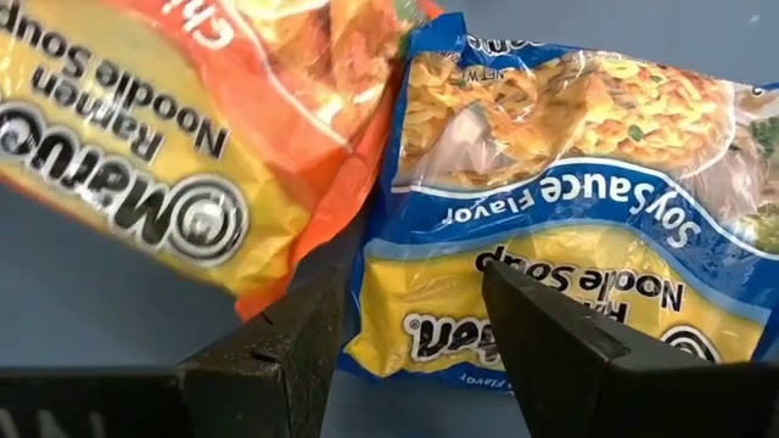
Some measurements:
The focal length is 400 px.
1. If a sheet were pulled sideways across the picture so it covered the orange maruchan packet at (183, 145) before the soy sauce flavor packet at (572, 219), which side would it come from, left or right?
left
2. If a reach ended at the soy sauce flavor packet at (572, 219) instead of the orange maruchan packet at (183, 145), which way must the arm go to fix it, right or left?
left
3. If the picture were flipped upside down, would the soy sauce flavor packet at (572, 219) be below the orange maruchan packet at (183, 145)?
no
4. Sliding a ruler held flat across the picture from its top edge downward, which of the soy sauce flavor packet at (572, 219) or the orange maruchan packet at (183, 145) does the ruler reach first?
the orange maruchan packet
